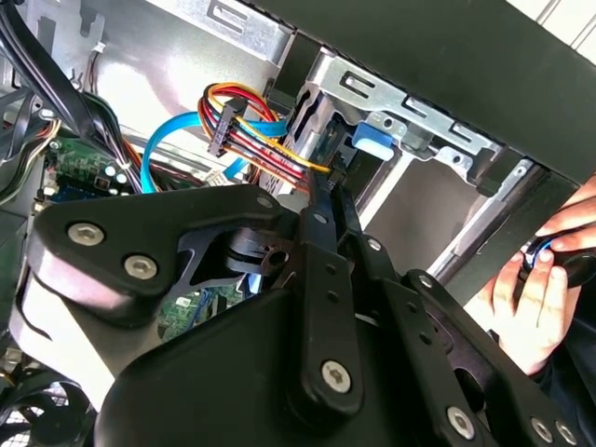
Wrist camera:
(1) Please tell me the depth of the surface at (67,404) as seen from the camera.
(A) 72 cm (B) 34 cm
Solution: (B) 34 cm
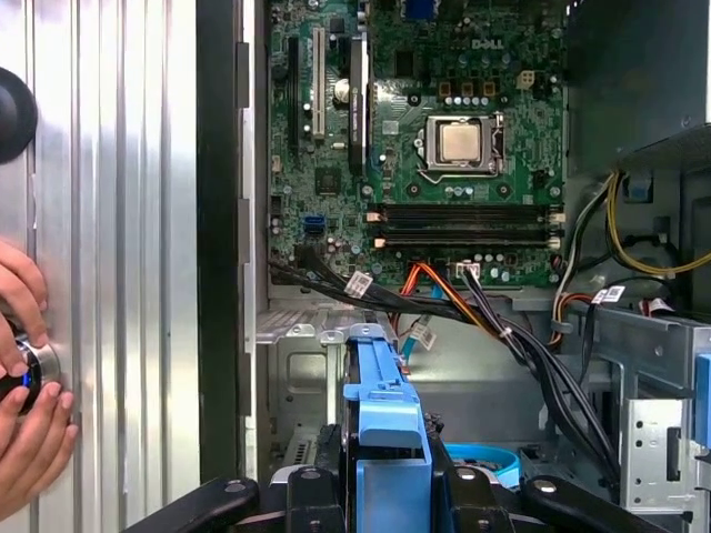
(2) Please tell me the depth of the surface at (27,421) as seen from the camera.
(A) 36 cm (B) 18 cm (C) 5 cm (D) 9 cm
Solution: (A) 36 cm
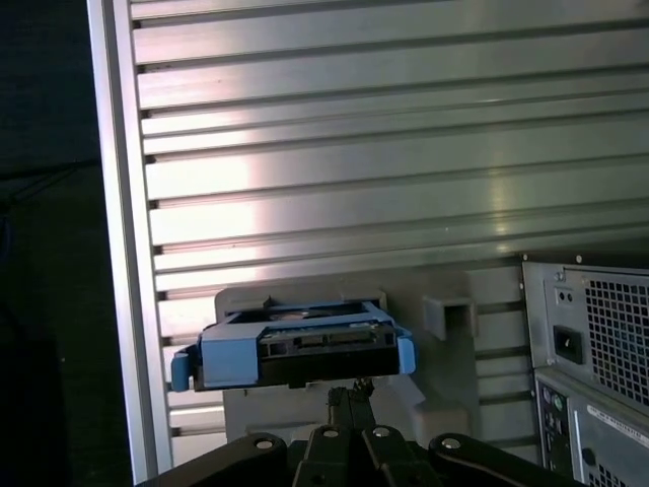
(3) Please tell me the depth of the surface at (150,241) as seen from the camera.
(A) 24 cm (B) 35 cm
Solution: (B) 35 cm
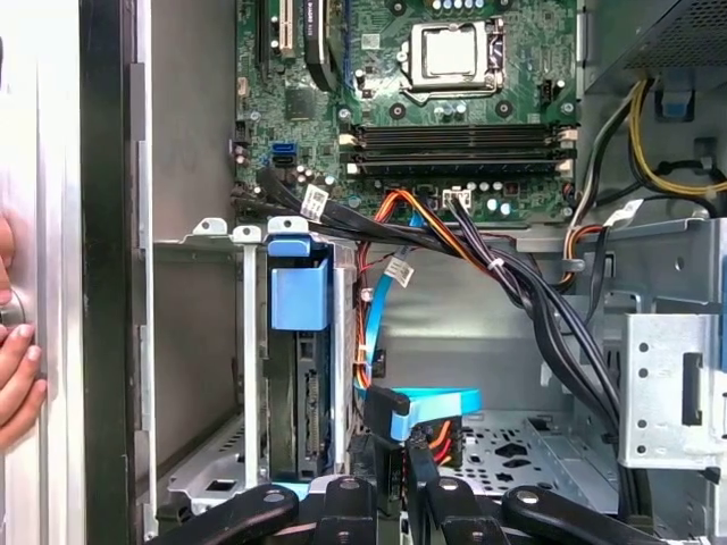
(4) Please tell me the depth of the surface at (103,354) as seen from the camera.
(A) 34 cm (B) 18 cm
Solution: (B) 18 cm
